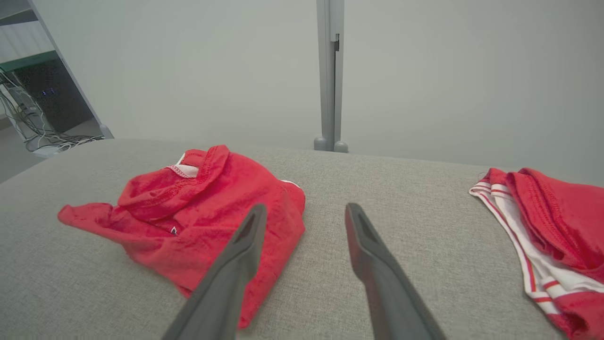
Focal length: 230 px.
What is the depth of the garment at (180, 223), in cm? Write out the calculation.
True span ~ 12.2 cm
Endpoints: (153, 269), (226, 148)
Span in the image = sqrt((226 - 153)**2 + (269 - 148)**2) = 141 px
Distance from the camera = focal length * true span / span in the image = 230 * 12.2 / 141 = 19.9 cm
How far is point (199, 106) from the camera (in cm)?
79.6
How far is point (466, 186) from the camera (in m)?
0.29
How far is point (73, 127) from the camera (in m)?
1.57
